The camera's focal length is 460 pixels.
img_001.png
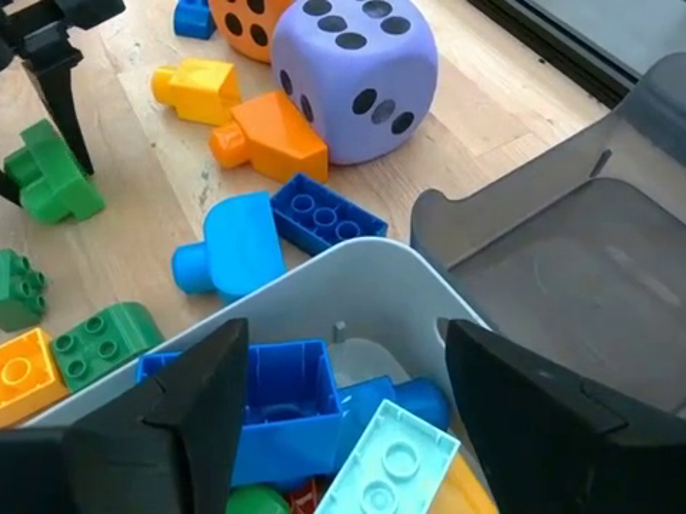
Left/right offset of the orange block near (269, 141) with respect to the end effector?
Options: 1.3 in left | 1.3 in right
1.3 in left
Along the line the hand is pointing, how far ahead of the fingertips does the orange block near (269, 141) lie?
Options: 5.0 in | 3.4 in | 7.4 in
7.4 in
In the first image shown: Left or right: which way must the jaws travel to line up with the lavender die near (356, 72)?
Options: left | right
right
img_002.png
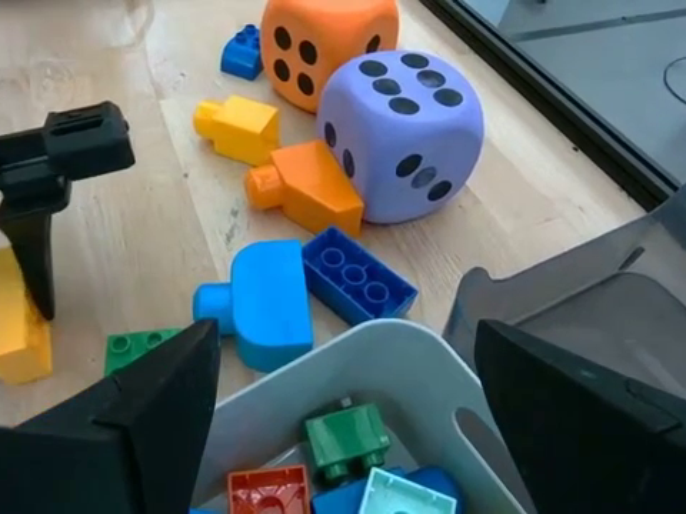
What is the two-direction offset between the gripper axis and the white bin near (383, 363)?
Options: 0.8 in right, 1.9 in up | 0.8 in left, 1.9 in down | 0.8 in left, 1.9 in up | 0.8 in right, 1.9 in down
0.8 in right, 1.9 in down
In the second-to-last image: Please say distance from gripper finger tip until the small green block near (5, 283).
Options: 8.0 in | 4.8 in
8.0 in
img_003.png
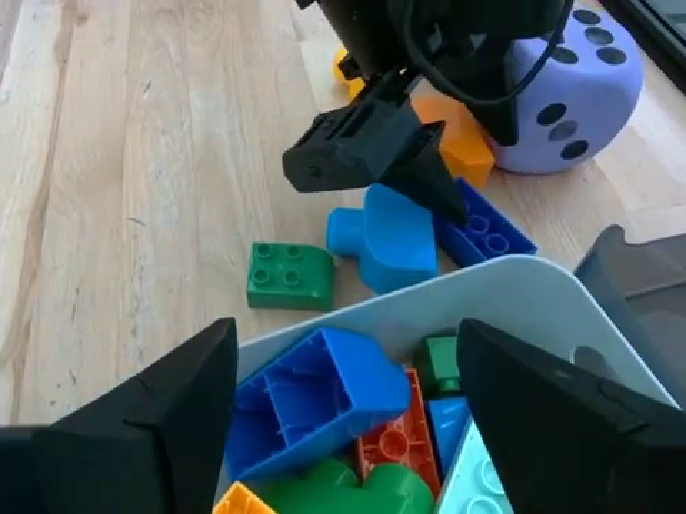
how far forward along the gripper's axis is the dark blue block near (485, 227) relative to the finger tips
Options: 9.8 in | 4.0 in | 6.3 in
6.3 in
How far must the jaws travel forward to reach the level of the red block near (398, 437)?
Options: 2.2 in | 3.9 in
2.2 in
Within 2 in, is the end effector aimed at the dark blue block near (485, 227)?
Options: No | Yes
No
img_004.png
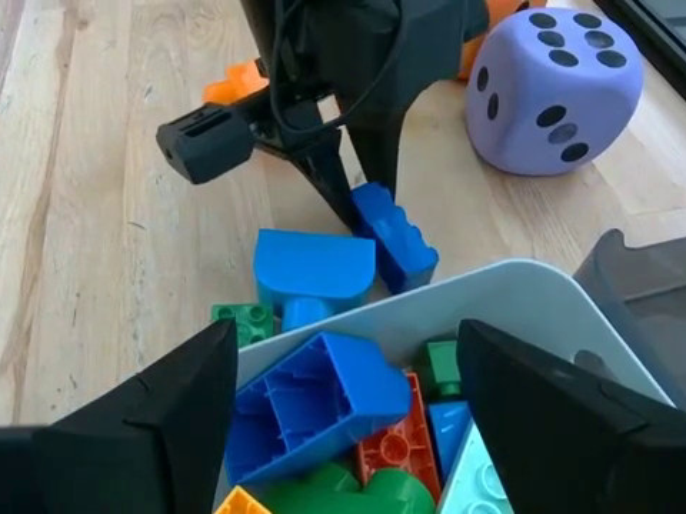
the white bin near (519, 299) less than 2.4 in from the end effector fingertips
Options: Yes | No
No
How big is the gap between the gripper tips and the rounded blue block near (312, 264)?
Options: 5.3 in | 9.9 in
5.3 in
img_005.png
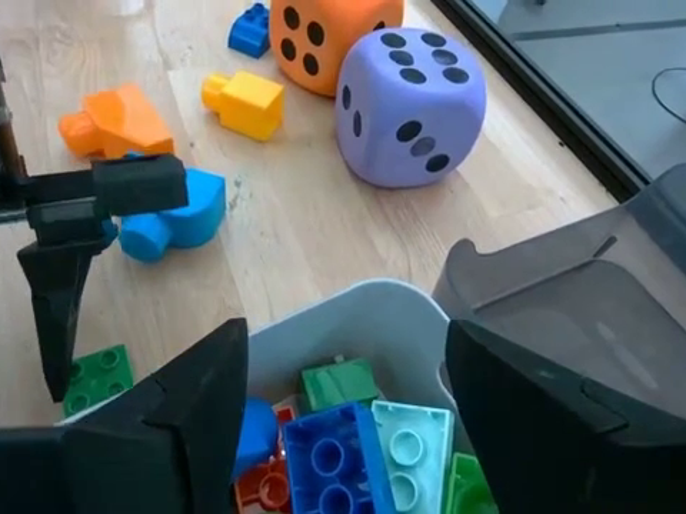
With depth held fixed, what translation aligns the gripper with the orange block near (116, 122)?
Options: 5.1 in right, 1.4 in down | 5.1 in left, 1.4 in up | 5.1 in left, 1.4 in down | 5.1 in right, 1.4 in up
5.1 in left, 1.4 in up
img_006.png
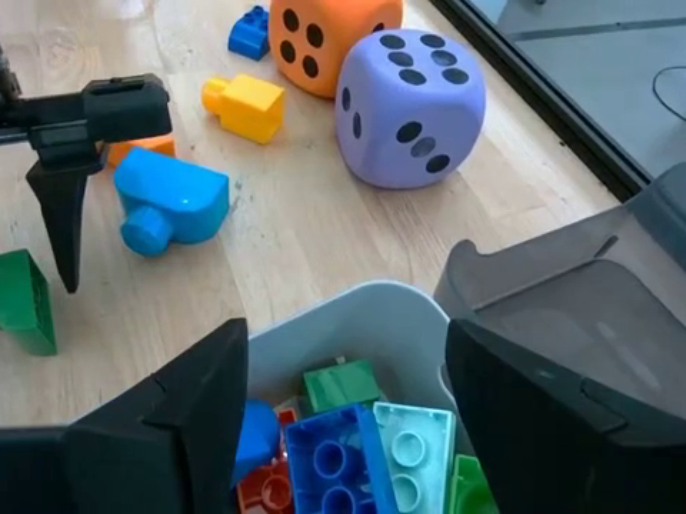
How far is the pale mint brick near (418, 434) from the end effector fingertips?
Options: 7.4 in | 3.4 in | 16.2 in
3.4 in
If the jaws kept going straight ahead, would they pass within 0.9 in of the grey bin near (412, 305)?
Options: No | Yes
No
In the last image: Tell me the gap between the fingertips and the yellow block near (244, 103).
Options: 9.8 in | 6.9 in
9.8 in
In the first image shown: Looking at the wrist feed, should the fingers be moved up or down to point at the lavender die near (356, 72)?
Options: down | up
up
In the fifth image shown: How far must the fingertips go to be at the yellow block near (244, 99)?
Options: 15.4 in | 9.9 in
9.9 in
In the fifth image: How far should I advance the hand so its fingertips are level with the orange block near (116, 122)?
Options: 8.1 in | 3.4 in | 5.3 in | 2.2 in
8.1 in
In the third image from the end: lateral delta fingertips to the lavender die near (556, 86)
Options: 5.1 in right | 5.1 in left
5.1 in right
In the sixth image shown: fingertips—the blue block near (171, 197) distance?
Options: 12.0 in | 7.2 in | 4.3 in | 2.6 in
7.2 in
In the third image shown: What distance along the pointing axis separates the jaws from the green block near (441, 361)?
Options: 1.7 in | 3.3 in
3.3 in
